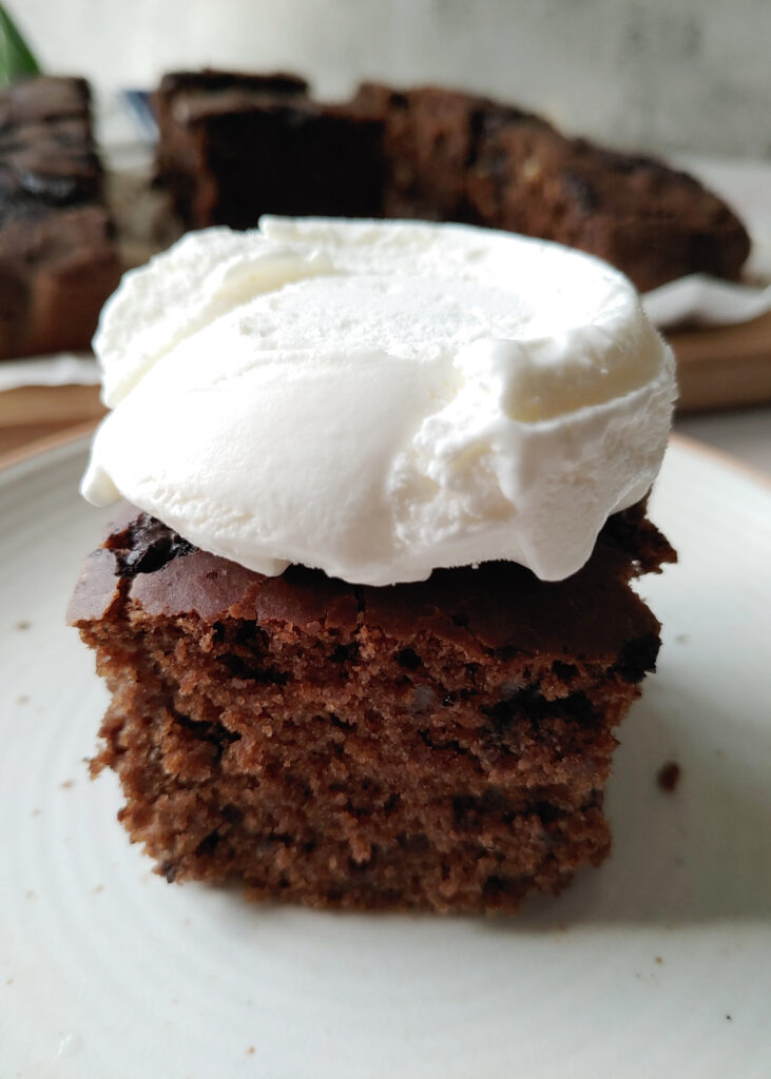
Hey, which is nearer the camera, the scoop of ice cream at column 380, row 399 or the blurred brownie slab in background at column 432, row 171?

the scoop of ice cream

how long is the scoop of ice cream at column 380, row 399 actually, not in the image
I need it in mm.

57 mm

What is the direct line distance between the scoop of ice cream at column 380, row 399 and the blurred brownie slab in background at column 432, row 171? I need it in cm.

23.1 cm

